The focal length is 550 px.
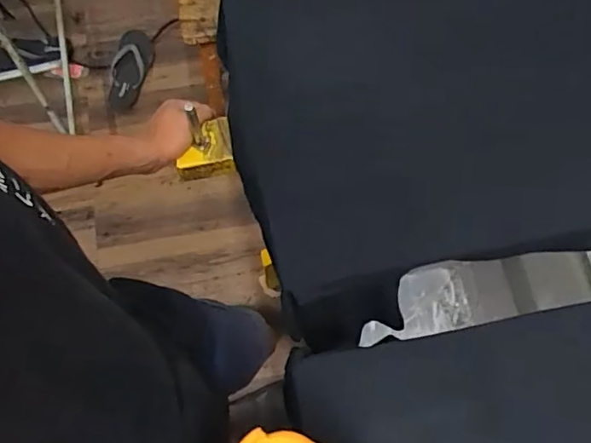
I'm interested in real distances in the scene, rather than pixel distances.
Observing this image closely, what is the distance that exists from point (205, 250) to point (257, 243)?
0.140 meters

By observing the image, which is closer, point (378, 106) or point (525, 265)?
point (378, 106)

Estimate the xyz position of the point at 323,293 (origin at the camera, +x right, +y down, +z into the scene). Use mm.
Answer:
(30, 76, 582)

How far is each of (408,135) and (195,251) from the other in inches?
35.60

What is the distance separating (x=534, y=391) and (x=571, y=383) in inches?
1.35

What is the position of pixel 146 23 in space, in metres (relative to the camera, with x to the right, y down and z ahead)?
(-0.477, -0.633, 1.755)

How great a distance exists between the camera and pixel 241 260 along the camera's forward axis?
1453 mm

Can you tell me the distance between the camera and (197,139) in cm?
64.3

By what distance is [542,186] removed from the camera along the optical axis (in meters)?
0.630

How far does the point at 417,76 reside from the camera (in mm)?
663

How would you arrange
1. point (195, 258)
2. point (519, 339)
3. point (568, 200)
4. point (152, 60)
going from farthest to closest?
point (152, 60), point (195, 258), point (568, 200), point (519, 339)

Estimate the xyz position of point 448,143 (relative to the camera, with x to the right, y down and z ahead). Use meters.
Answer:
(0.184, -0.094, 0.661)

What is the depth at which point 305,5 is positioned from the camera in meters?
0.698

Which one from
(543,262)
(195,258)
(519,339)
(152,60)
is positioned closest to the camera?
(519,339)

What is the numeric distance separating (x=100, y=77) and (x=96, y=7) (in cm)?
27.1

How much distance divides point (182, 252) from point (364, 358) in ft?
3.218

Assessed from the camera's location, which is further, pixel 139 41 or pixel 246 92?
pixel 139 41

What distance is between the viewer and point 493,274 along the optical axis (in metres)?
1.343

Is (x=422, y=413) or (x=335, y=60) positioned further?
(x=335, y=60)

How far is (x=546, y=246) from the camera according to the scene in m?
0.659

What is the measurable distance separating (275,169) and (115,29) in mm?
1319

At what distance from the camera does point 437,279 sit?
1230mm

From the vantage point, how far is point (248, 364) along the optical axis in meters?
0.802
